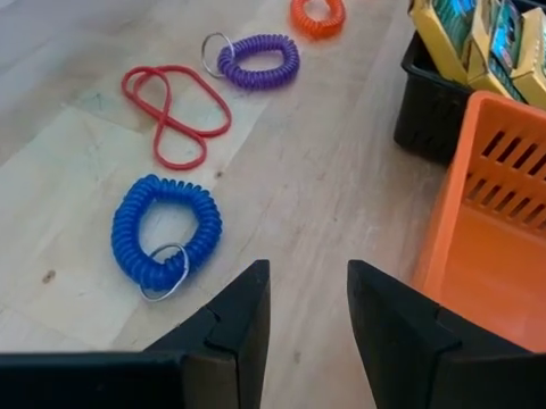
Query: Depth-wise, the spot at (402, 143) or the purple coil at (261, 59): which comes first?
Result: spot at (402, 143)
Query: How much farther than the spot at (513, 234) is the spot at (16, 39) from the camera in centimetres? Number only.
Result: 4.2
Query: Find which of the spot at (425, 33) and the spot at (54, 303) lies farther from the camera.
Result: spot at (425, 33)
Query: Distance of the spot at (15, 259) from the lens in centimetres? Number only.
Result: 14.6
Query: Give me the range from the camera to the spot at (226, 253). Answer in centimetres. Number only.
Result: 15.8
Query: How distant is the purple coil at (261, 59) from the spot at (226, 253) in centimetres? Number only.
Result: 13.9
